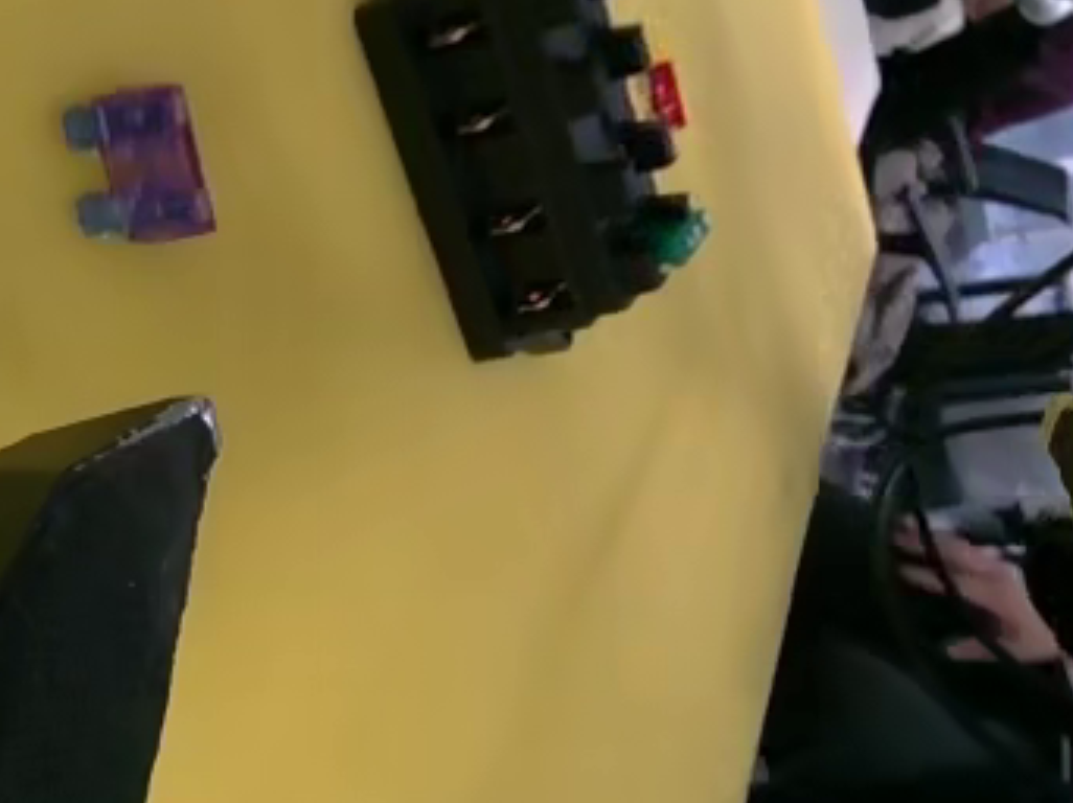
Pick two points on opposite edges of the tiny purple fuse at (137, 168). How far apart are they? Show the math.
True span ~ 1.8 cm
Edges: (124, 88), (149, 240)
Span in pixels = sqrt((149 - 124)**2 + (240 - 88)**2) = 154 px
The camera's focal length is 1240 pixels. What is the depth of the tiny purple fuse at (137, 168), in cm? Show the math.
Distance from the camera = focal length * true span / span in pixels = 1240 * 1.8 / 154 = 14.5 cm
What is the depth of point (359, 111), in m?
0.198
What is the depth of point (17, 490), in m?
0.073
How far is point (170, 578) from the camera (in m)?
0.091
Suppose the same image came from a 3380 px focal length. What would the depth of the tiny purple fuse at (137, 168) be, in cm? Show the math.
Distance from the camera = focal length * true span / span in pixels = 3380 * 1.8 / 154 = 39.5 cm
